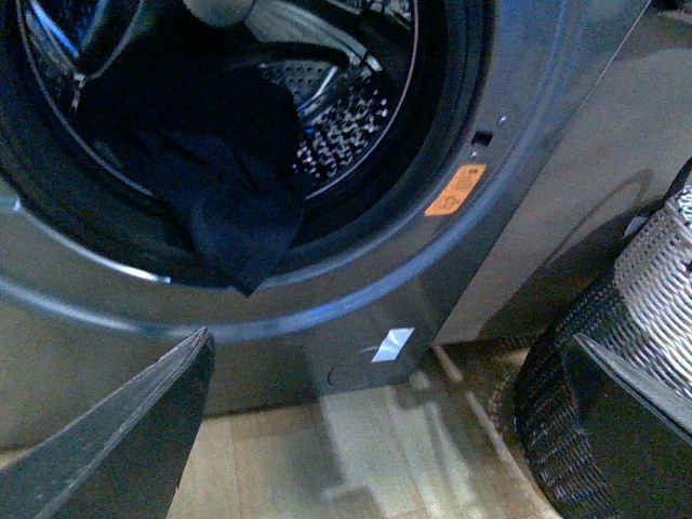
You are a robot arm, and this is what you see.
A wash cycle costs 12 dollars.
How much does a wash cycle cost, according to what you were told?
12 dollars
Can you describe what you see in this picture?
I see the open front of a washing machine with dark cloth hanging out of its drum, a woven basket to the right, and my two gripper fingers at the bottom corners.
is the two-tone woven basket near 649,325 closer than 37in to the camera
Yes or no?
yes
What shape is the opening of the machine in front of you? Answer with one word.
Round
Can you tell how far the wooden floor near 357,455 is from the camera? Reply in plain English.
Somewhere near 26.1in.
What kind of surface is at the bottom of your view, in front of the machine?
It is a light, wood-look floor.
